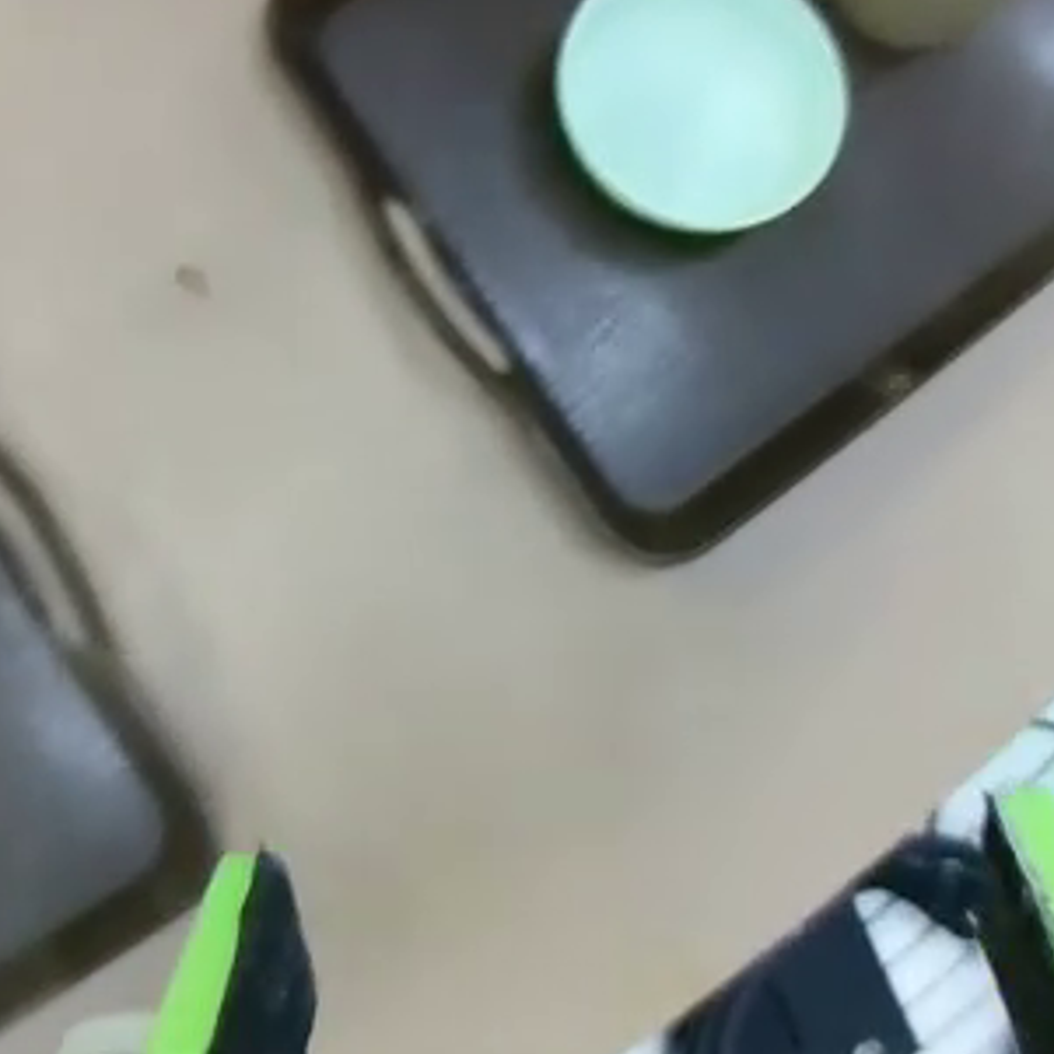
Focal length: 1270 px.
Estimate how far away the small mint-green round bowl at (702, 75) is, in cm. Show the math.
Physical span ≈ 11.7 cm
Edges: (558, 91), (845, 91)
Apparent span = 845 − 558 = 287 px
Distance from the camera = focal length × physical span ÷ apparent span = 1270 × 11.7 ÷ 287 = 51.8 cm
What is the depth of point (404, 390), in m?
0.51
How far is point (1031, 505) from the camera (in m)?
0.60
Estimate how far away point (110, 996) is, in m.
0.43
